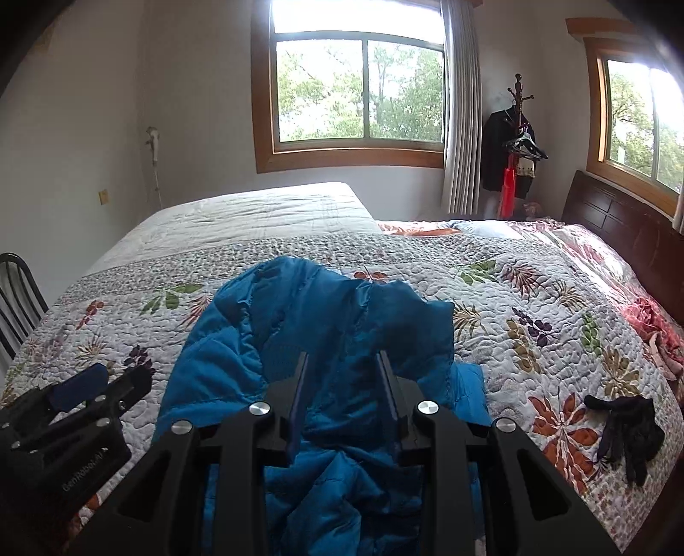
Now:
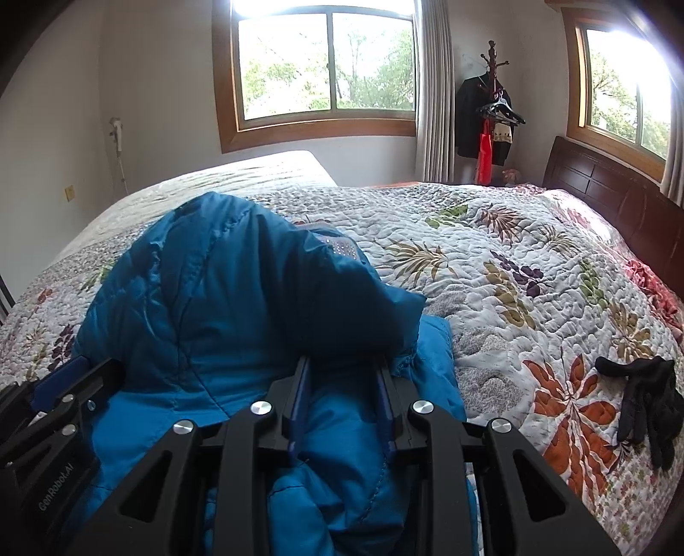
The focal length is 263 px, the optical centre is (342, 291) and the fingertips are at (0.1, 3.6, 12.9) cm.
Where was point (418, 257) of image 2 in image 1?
[459, 317]
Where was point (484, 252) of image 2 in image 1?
[507, 309]
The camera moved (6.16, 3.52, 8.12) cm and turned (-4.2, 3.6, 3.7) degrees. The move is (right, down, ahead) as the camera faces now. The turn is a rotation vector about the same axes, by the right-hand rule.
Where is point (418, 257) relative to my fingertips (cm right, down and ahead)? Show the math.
In image 1: (459, 317)
Lens distortion: too large to triangulate
Depth by eye ~ 26.2 cm
Right of the camera ~ 7.9 cm
Down from the camera ~ -3.5 cm
Offset = (right, down, depth) - fingertips = (7.9, -3.5, 26.2) - (0.1, 3.6, 12.9) = (7.8, -7.1, 13.3) cm
Between the fingers? no
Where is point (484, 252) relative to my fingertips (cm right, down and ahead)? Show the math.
In image 1: (507, 309)
Lens distortion: too large to triangulate
Depth by eye ~ 28.7 cm
Right of the camera ~ 17.5 cm
Down from the camera ~ -4.9 cm
Offset = (right, down, depth) - fingertips = (17.5, -4.9, 28.7) - (0.1, 3.6, 12.9) = (17.4, -8.5, 15.8) cm
Between the fingers? no
